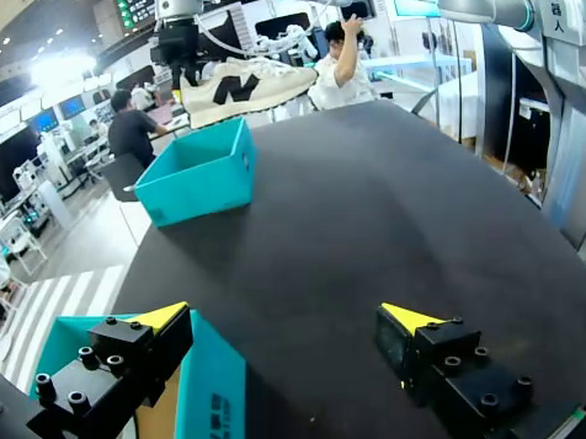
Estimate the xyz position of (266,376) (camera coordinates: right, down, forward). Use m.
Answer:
(-0.035, 0.218, 0.312)

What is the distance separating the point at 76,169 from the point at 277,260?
5.942 m

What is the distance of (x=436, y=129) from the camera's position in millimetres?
764

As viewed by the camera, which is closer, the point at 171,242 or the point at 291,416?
the point at 291,416

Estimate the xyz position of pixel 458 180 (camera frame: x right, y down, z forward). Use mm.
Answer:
(401, -91, 534)

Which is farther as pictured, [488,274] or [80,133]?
[80,133]

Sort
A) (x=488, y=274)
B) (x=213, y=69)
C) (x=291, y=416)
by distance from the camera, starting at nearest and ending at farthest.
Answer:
1. (x=291, y=416)
2. (x=488, y=274)
3. (x=213, y=69)

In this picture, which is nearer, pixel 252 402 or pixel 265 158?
pixel 252 402

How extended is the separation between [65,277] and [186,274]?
8.743 ft

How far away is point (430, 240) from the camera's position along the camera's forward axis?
428 millimetres

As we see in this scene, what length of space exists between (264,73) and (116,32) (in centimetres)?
760.0

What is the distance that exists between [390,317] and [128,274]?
63.9cm

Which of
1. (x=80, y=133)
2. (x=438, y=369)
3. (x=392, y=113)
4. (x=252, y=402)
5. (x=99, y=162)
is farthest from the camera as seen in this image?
(x=80, y=133)

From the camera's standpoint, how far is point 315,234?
0.517 meters

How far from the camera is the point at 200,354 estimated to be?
0.229m

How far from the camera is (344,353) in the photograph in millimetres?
317

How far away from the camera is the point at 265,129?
43.90 inches

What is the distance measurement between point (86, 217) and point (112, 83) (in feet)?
16.216

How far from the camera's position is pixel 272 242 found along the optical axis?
1.733 ft

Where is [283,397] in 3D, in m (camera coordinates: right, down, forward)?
(-0.010, 0.234, 0.283)

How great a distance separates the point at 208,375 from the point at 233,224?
16.23 inches

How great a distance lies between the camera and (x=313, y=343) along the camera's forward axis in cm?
34.0

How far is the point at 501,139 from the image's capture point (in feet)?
5.641
